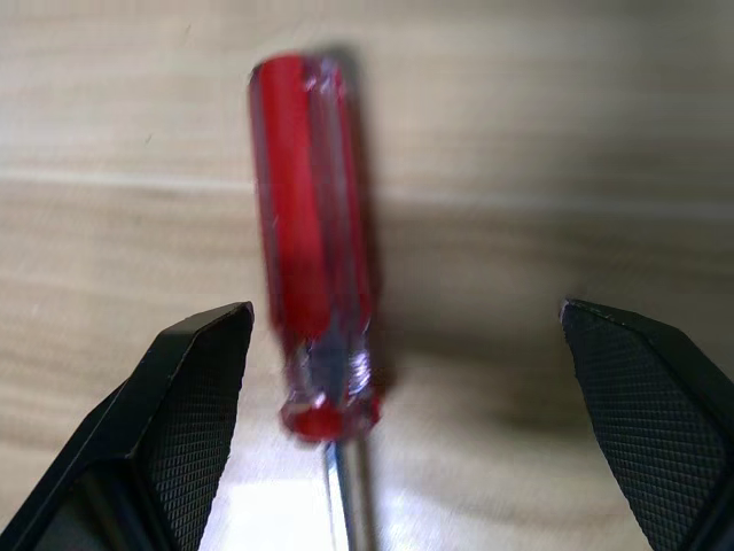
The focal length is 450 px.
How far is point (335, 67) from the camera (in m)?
0.112
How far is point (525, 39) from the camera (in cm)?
11.0
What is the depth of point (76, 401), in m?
0.137
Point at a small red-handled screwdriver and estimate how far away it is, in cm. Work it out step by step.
Pixel: (313, 241)
Edges: (270, 306), (371, 296)
Size in pixels = √((371 − 270)² + (306 − 296)²) = 101 px
Actual size ≈ 2.4 cm
Distance from the camera = focal length × actual size / size in pixels = 450 × 2.4 / 101 = 10.7 cm
